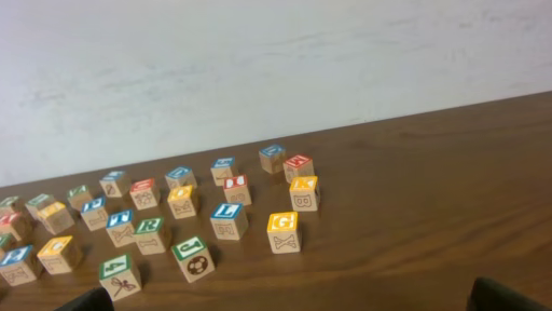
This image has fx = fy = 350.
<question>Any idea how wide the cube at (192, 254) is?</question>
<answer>3.0 cm.</answer>
